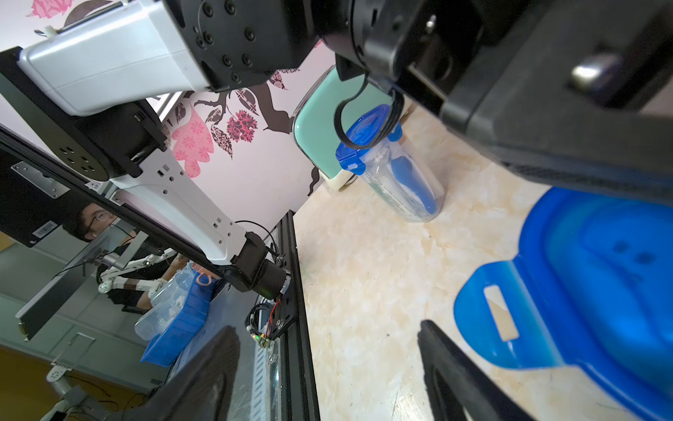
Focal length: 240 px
the blue toothbrush near 414,186 L/R of the gripper:
right
Euclidean distance to the lid clip near 356,166 from fingertips (cm):
20.7
the blue toothbrush near 414,186 approach depth from the gripper tips (cm):
21.6
